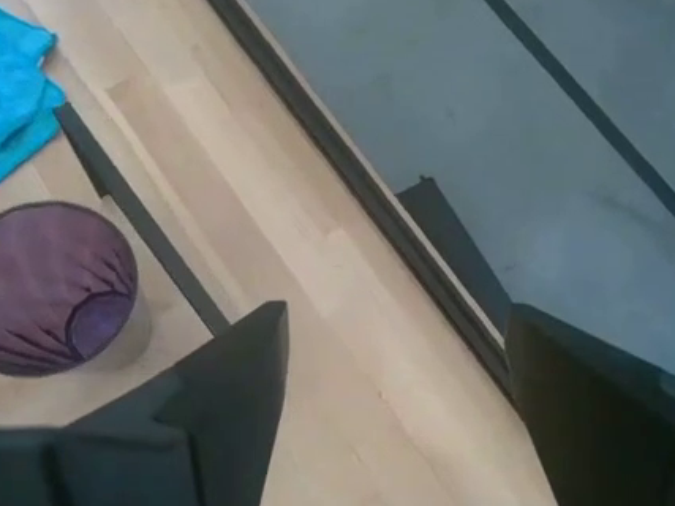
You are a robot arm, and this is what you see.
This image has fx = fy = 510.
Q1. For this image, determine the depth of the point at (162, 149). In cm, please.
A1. Estimated at 50.3 centimeters.

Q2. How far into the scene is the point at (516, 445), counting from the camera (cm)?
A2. It's roughly 47.8 centimeters from the lens.

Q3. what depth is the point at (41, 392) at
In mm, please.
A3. Looks like 384 millimeters.

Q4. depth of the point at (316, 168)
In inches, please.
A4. I'd estimate 20.7 inches.

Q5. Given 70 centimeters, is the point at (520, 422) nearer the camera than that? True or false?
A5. True

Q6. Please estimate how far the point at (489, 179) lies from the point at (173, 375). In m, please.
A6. Looks like 1.552 meters.

